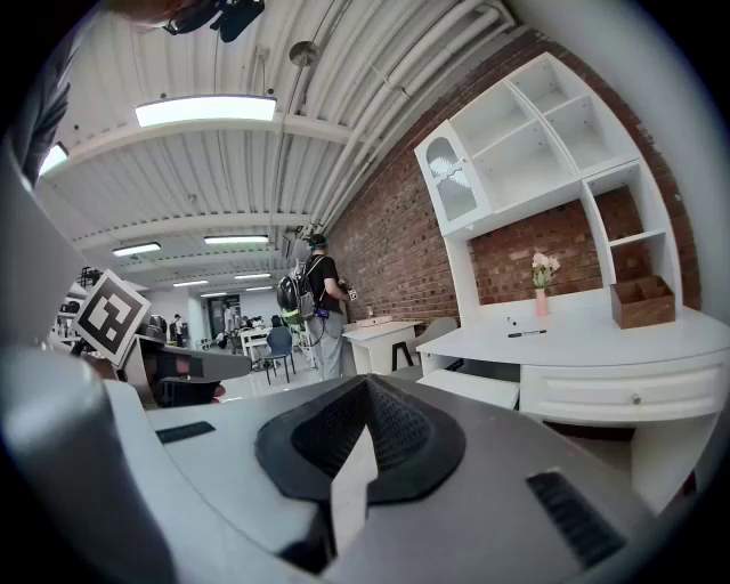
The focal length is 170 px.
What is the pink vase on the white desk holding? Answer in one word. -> Flowers
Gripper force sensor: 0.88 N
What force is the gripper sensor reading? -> The gripper force sensor reads 0.88 N.
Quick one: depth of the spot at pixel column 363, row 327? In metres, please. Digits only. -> 1.72
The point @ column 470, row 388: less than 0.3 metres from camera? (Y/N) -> N
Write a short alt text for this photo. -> A wide-angle view of a room with a brick wall, white furniture and a person wearing a backpack.
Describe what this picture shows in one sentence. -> A fisheye camera looks past a dark gripper at a large room with a brick wall, a white desk with shelves above it, and a person with a backpack standing near another white table.
